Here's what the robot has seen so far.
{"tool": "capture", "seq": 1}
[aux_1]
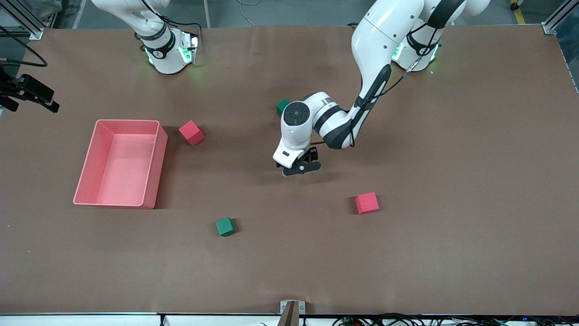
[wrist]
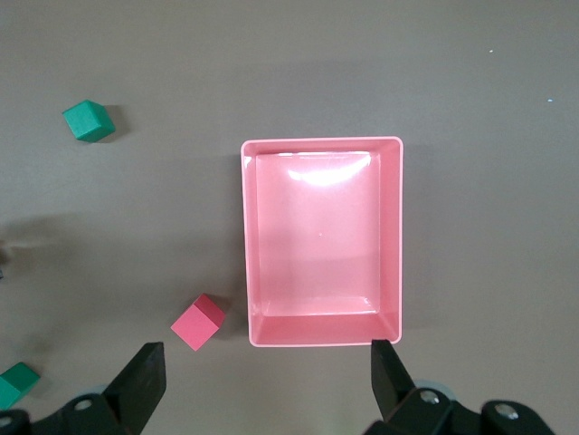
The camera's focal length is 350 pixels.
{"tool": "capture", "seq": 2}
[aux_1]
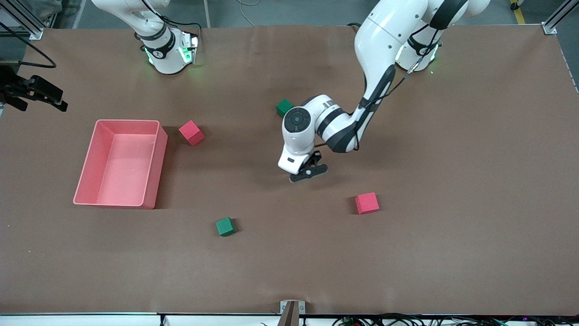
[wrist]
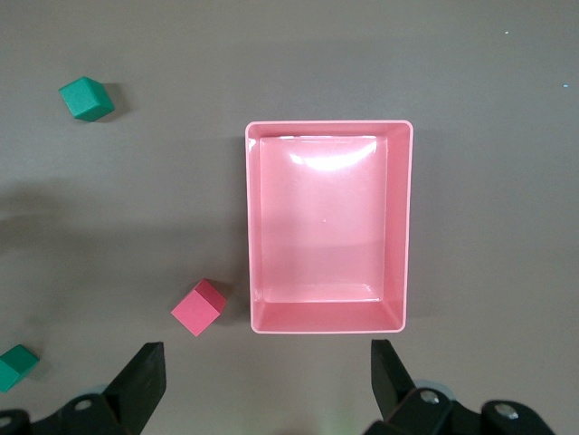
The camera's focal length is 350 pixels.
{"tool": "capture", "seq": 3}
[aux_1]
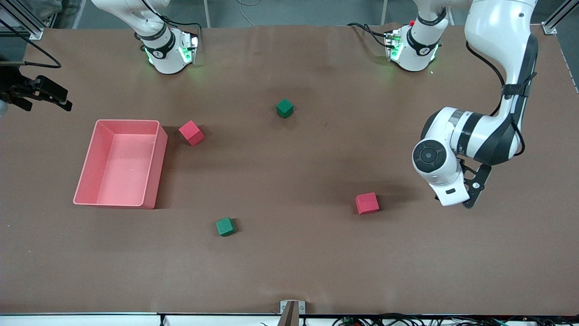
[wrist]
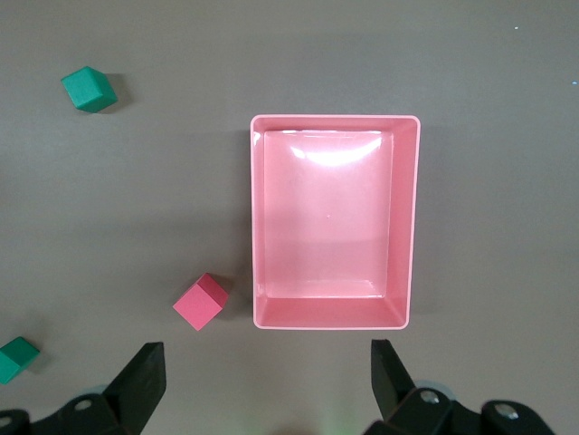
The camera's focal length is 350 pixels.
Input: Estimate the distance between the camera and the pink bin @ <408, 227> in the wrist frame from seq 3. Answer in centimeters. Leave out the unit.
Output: 52.4
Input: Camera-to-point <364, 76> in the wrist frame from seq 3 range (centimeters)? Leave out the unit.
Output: 57.1
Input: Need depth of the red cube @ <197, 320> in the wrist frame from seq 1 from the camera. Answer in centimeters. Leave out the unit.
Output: 58.6
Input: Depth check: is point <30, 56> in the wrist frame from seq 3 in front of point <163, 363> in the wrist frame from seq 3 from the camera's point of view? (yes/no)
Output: No.
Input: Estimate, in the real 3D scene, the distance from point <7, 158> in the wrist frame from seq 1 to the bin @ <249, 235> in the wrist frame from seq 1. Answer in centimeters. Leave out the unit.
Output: 46.8
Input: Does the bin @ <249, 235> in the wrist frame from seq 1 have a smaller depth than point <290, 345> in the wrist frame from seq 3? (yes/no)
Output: Yes.
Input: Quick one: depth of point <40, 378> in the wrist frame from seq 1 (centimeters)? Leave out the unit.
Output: 66.9
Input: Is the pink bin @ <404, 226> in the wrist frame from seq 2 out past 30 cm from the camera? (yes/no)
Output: Yes.
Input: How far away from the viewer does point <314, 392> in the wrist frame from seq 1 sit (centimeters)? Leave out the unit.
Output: 66.2
